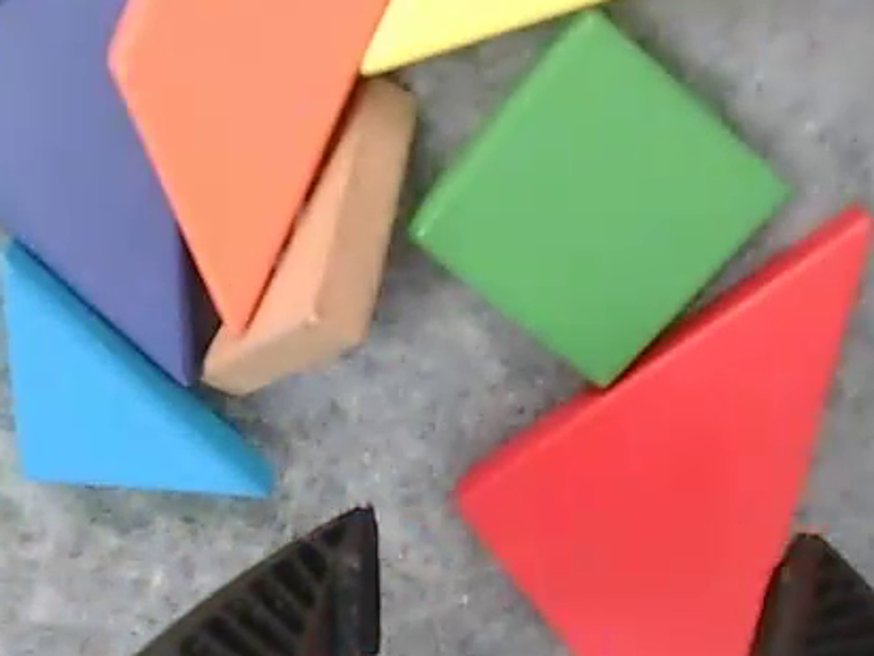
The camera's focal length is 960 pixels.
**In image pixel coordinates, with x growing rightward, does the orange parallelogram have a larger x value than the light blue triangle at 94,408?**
yes

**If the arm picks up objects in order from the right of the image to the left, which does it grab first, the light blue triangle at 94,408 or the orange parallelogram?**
the orange parallelogram

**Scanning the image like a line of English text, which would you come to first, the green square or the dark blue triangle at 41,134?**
the dark blue triangle

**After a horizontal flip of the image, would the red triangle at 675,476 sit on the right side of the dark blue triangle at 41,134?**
no

